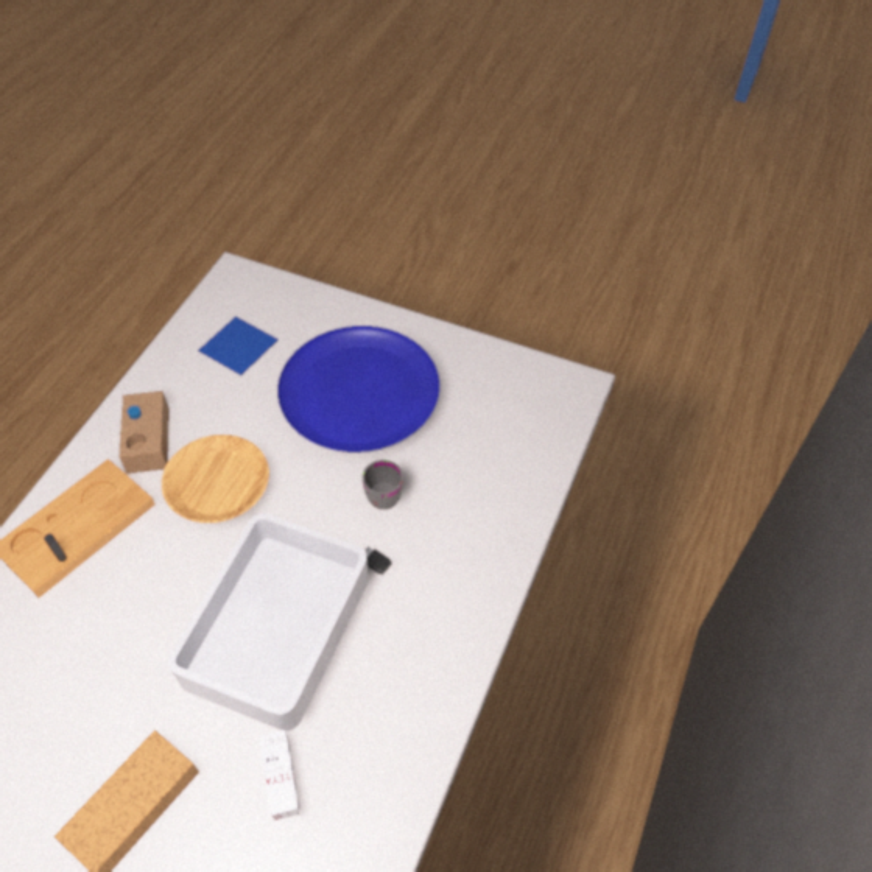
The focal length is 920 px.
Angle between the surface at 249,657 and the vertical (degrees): 90 degrees
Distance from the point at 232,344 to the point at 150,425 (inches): 7.4 inches
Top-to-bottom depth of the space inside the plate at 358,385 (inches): 0.7 inches
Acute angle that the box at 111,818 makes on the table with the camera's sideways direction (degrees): 53 degrees
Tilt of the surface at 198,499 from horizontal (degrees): 0 degrees
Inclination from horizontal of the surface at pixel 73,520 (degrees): 0 degrees
